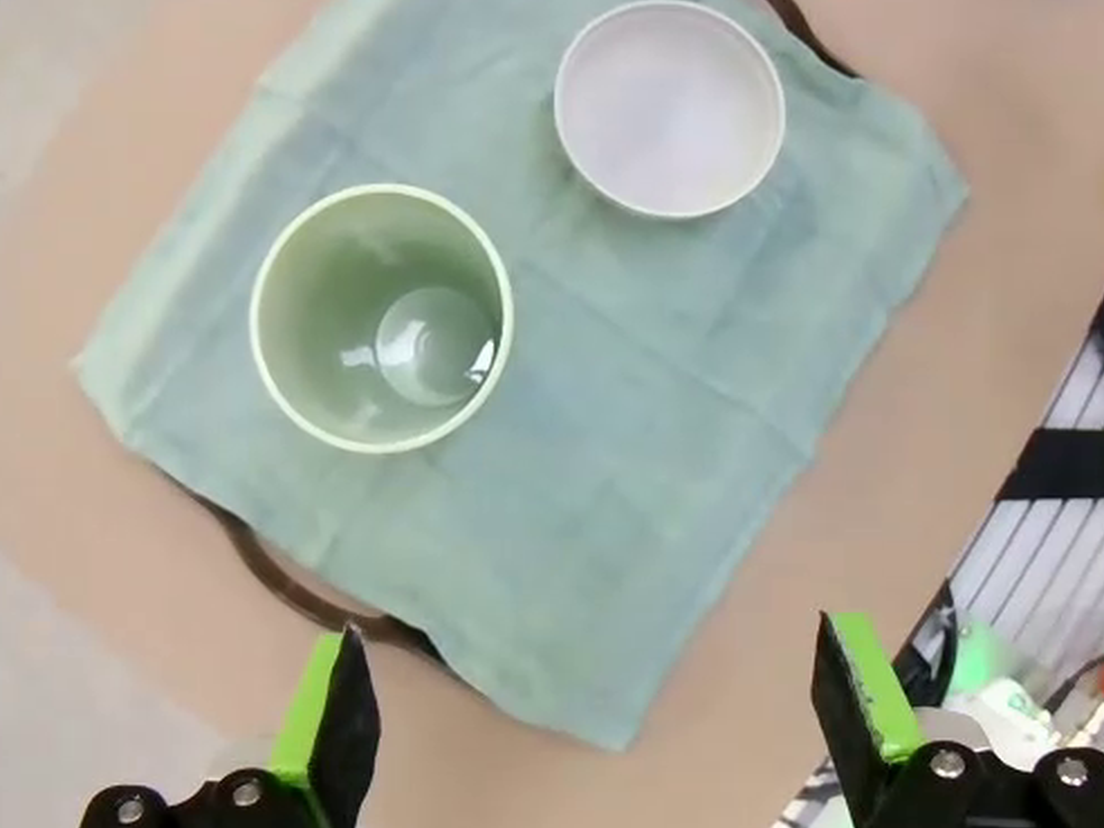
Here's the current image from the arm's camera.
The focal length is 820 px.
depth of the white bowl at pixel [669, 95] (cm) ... 41.5
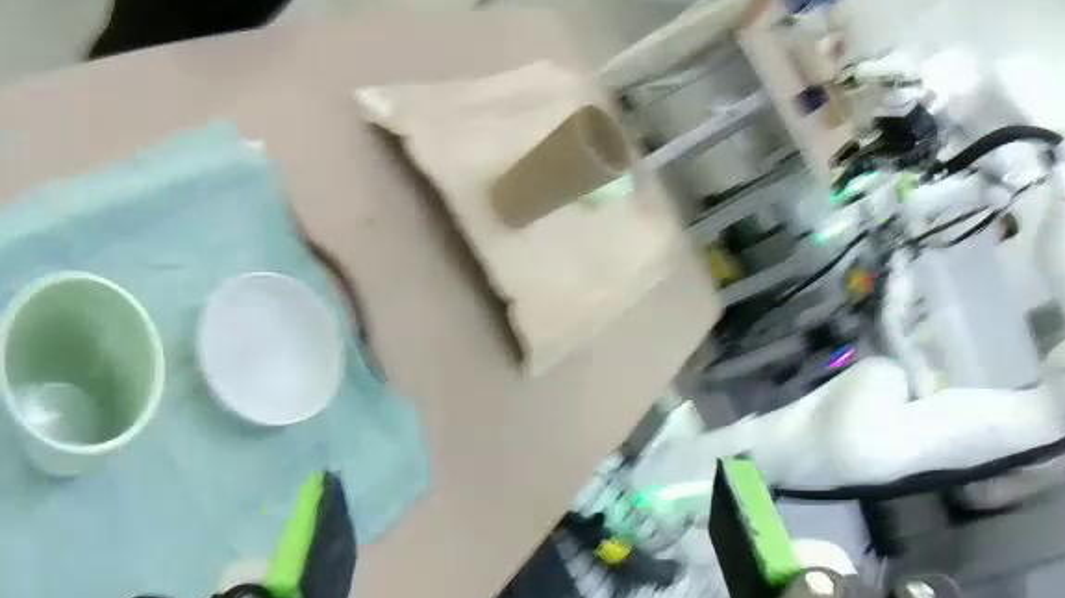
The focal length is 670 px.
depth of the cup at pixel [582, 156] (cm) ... 65.3
